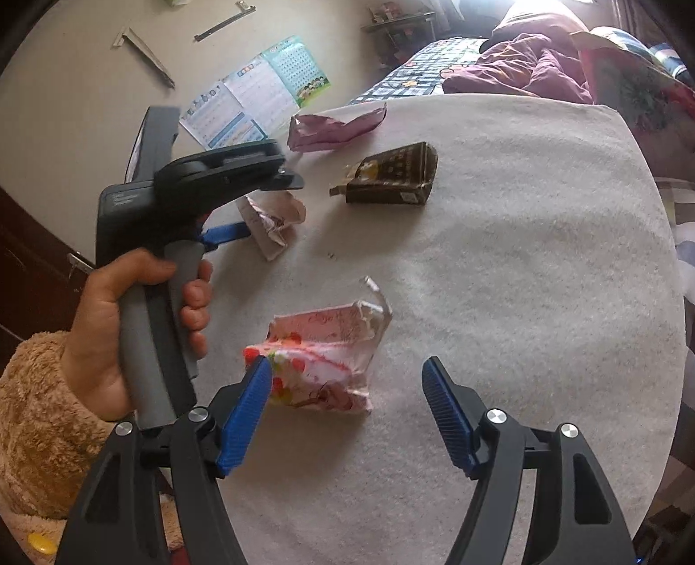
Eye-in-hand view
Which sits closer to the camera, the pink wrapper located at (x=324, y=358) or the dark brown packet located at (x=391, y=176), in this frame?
The pink wrapper sits closer.
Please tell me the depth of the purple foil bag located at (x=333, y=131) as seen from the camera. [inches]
It's about 10.7 in away.
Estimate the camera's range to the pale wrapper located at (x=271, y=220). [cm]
Somewhere near 24.5 cm.
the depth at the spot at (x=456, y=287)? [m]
About 0.155 m from the camera.
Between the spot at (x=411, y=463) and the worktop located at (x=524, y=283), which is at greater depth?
The worktop located at (x=524, y=283) sits farther back.
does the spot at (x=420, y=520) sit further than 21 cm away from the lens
No
